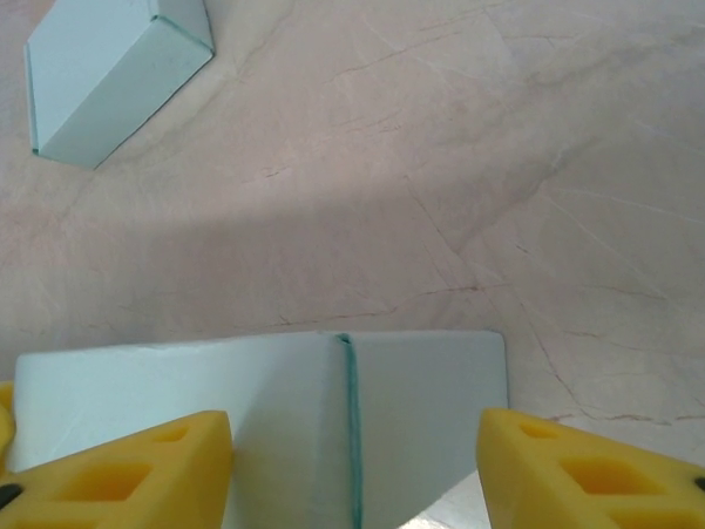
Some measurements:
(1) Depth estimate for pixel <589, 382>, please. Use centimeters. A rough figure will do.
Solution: 16 cm.
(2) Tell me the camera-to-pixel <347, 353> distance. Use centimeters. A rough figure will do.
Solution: 9 cm.
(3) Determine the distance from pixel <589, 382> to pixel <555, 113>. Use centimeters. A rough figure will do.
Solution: 10 cm.
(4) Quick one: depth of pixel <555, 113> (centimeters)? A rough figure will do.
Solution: 17 cm.
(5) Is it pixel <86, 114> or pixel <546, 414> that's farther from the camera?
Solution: Pixel <86, 114>.
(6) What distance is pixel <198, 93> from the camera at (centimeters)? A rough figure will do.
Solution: 29 cm.
